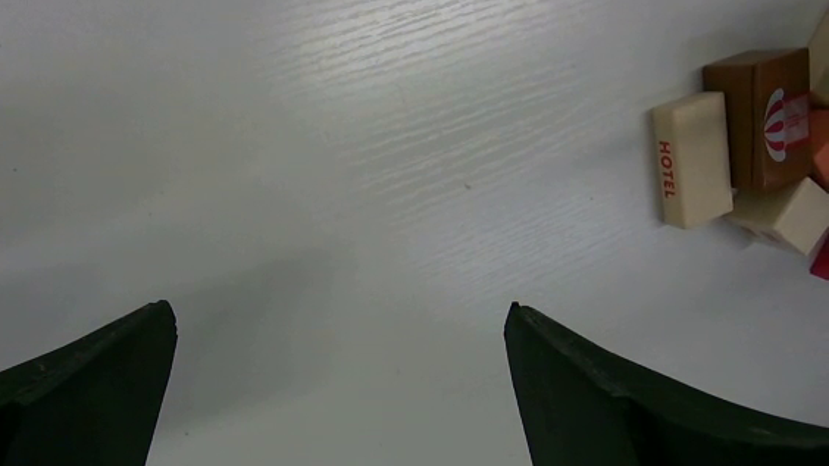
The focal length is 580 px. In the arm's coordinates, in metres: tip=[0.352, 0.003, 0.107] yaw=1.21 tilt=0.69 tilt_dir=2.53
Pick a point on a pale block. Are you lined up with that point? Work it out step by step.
Pale block: at (690, 125)
Where the gripper would land, going straight down: (298, 244)
Gap right in the picture: about 0.179 m
Gap up in the picture: about 0.049 m
Picture right, in the arm's axes = (cos(yaw), sin(yaw)) = (cos(1.21), sin(1.21)) = (0.353, 0.936)
Picture up, in the arm's axes = (-sin(yaw), cos(yaw)) = (-0.936, 0.353)
Move = gap right * picture right + gap up * picture up = 0.179 * (0.353, 0.936) + 0.049 * (-0.936, 0.353) = (0.017, 0.185) m
New position = tip + move = (0.352, 0.003) + (0.017, 0.185) = (0.369, 0.188) m
Distance to move = sqrt(0.017^2 + 0.185^2) = 0.186 m
Lined up (within 0.02 m)? 0.186 >= 0.02, so no
